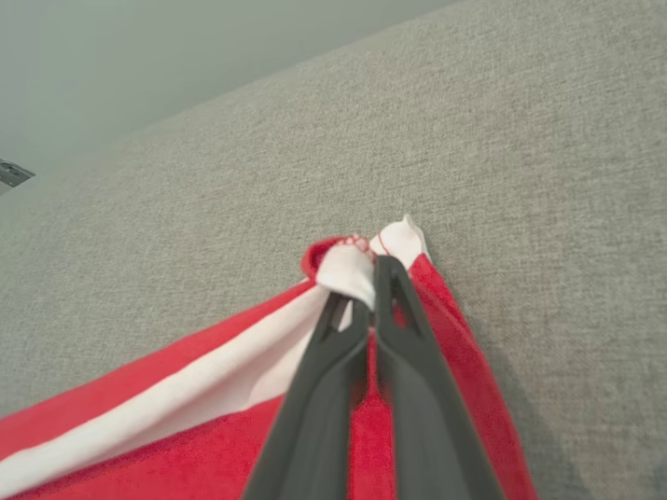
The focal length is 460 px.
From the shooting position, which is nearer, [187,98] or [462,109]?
[462,109]

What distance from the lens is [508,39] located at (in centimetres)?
19.7

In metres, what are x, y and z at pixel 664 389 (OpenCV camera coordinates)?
(0.082, 0.035, 0.110)

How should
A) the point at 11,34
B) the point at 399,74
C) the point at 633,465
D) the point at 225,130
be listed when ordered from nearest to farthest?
the point at 633,465
the point at 399,74
the point at 225,130
the point at 11,34

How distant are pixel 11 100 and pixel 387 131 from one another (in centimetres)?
81.8

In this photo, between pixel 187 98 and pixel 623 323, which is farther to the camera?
pixel 187 98

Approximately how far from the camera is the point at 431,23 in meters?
0.231

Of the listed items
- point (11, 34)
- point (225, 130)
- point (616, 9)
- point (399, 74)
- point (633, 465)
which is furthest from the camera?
point (11, 34)

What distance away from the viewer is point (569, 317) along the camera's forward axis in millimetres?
129

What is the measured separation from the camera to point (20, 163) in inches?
37.26

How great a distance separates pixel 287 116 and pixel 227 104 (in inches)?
2.58

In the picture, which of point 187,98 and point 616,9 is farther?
point 187,98

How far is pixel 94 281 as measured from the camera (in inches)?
10.83

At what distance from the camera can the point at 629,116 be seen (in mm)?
149

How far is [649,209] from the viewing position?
0.131m

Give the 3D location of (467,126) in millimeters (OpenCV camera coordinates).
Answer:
(55, -50, 184)

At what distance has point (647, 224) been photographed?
129mm

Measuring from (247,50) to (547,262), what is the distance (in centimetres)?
57.2

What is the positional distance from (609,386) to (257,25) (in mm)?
581

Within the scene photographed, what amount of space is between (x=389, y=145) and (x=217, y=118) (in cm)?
14.4

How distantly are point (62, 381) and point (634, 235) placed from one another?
0.875 ft

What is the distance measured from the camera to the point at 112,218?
0.992 feet

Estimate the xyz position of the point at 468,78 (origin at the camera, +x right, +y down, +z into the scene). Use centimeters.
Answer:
(6.0, -7.5, 19.8)
